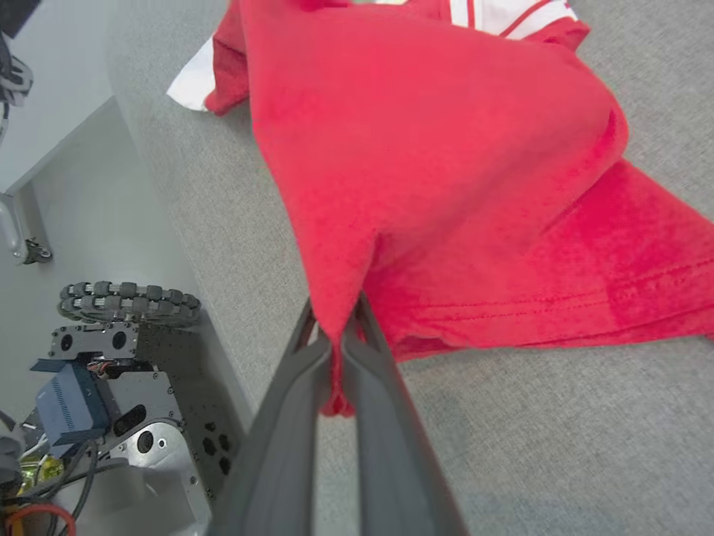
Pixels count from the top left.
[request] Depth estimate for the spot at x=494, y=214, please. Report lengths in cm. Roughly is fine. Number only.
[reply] 18
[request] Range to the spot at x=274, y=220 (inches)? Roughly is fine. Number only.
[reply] 9
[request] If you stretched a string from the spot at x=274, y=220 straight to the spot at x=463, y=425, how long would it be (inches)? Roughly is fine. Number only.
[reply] 6
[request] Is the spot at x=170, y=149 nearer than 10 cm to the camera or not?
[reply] no
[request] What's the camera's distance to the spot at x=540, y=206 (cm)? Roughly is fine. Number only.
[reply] 18
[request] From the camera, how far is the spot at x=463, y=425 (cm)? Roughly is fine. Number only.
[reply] 17
